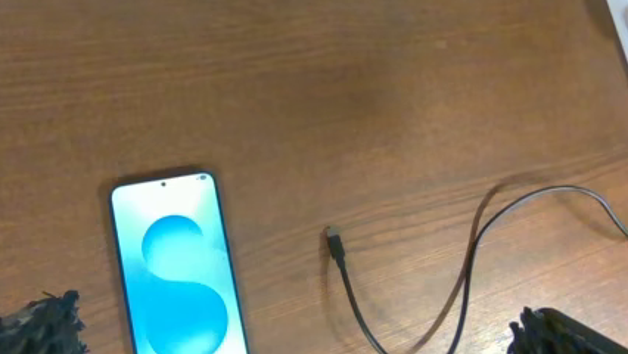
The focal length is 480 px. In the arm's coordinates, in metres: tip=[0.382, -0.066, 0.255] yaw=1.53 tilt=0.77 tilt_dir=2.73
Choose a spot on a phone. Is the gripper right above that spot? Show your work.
Phone: at (180, 291)
Where the gripper would land: (181, 293)
Error right in the picture ~ -0.001 m
Error up in the picture ~ 0.002 m
Picture right, in the arm's axes = (cos(yaw), sin(yaw)) = (cos(1.53), sin(1.53)) = (0.041, 0.999)
Picture up, in the arm's axes = (-sin(yaw), cos(yaw)) = (-0.999, 0.041)
Move = error right * picture right + error up * picture up = -0.001 * (0.041, 0.999) + 0.002 * (-0.999, 0.041) = (-0.002, -0.001) m
Goal = tip + move = (0.382, -0.066) + (-0.002, -0.001) = (0.380, -0.067) m
Distance to move = sqrt((-0.002)**2 + (-0.001)**2) = 0.002 m
Lined up (within 0.02 m)? 0.002 < 0.02, so yes
